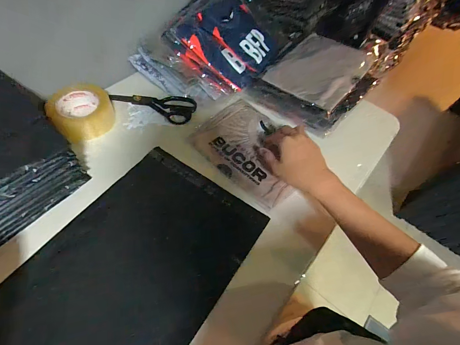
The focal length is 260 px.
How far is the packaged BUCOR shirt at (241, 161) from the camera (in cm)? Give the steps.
Edge pixels: (211, 116), (293, 192)
Actual size ≈ 24.0 cm
Size in the image = √((293 - 211)² + (192 - 116)²) = 112 px
Distance = focal length × actual size / size in the image = 260 × 24.0 / 112 = 55.7 cm
